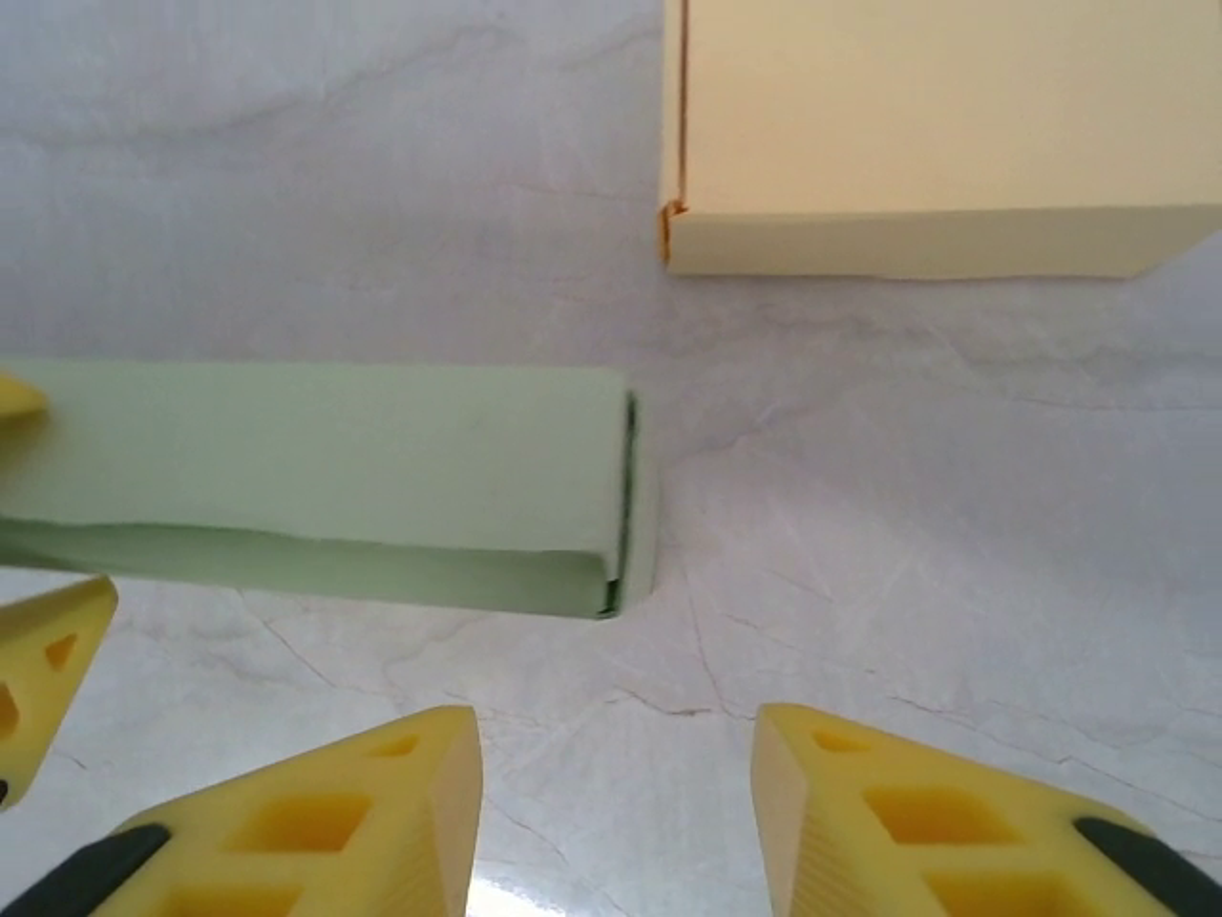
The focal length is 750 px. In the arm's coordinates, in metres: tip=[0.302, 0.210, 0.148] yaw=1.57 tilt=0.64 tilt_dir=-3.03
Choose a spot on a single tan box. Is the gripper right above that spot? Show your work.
Single tan box: pixel (936, 134)
Going straight down, the gripper lands at: (650, 656)
Gap right in the picture ≈ 0.080 m
Gap up in the picture ≈ 0.136 m
Picture right, in the arm's axes = (cos(yaw), sin(yaw)) = (cos(1.57), sin(1.57)) = (0.001, 1.000)
Picture up, in the arm's axes = (-sin(yaw), cos(yaw)) = (-1.000, 0.001)
Move = gap right × picture right + gap up × picture up = 0.080 × (0.001, 1.000) + 0.136 × (-1.000, 0.001) = (-0.136, 0.080) m
Goal = tip + move = (0.302, 0.210) + (-0.136, 0.080) = (0.166, 0.290) m
Length of the move = √((-0.136)² + 0.080²) = 0.158 m
Lined up (within 0.02 m)? 0.158 ≥ 0.02, so no
